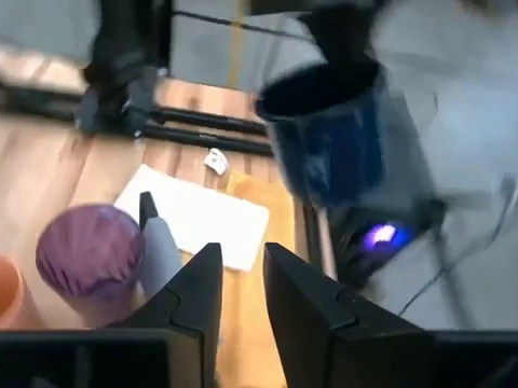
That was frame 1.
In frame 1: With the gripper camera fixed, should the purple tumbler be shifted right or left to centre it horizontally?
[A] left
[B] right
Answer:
[B] right
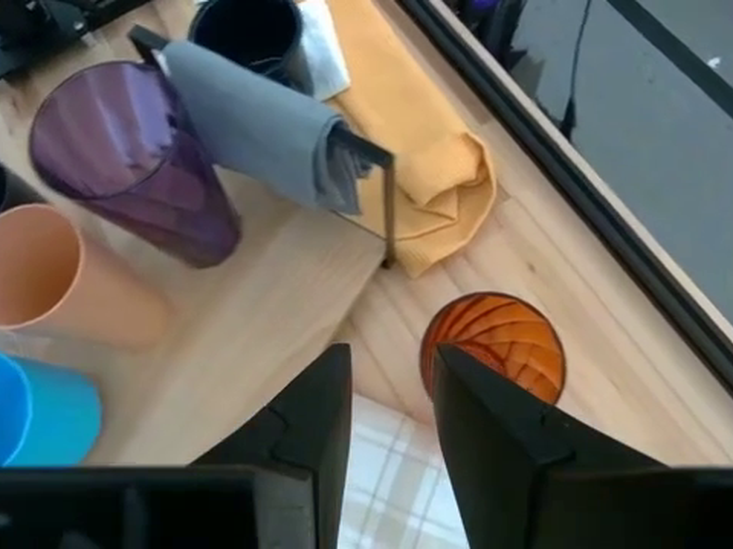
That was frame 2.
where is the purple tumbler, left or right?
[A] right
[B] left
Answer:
[B] left
